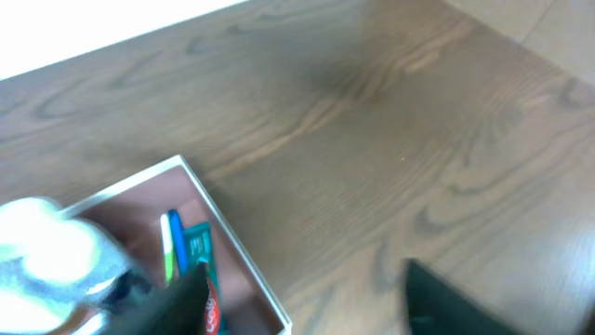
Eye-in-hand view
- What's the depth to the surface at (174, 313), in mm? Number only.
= 71
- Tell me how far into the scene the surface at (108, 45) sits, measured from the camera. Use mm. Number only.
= 517
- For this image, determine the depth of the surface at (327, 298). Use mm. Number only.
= 321
